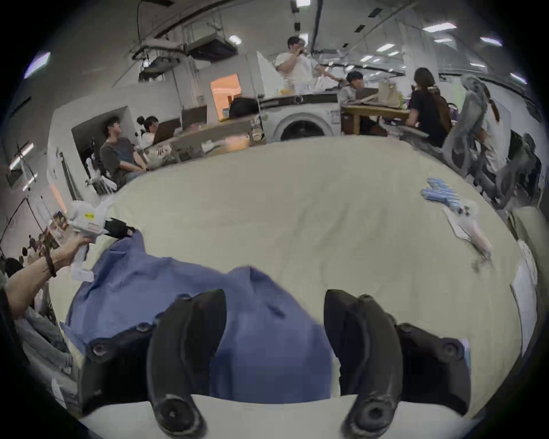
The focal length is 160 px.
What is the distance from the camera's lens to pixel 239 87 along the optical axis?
14.585 ft

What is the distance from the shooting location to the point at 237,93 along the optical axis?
4.591m

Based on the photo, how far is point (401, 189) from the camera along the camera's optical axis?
30.9 centimetres

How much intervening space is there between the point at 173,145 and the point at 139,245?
1179 mm

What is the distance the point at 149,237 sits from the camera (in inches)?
12.86

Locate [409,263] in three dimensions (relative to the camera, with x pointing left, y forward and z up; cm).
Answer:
(-19.3, 17.4, -6.3)

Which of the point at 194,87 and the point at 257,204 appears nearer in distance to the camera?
the point at 257,204

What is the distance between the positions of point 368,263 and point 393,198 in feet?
0.633

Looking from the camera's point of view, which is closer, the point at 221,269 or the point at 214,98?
the point at 221,269

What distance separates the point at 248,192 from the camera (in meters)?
0.408

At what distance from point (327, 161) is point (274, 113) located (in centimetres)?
78.2

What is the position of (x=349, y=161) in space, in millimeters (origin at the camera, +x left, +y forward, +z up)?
(-244, 472, 189)

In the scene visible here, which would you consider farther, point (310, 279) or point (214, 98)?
point (214, 98)

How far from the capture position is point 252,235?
0.912 ft

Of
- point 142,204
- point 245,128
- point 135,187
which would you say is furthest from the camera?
point 245,128

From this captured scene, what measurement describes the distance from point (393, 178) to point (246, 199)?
1.296ft

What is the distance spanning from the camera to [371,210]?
274mm

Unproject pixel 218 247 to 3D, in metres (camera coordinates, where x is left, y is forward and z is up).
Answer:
(0.096, 0.269, -0.048)

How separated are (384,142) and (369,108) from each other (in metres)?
0.425

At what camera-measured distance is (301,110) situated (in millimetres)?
966

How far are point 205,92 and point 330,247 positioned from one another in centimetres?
687.2

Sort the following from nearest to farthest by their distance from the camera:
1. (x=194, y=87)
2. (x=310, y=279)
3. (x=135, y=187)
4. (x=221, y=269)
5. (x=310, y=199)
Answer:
(x=310, y=279)
(x=221, y=269)
(x=310, y=199)
(x=135, y=187)
(x=194, y=87)

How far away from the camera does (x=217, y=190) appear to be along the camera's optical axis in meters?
0.458
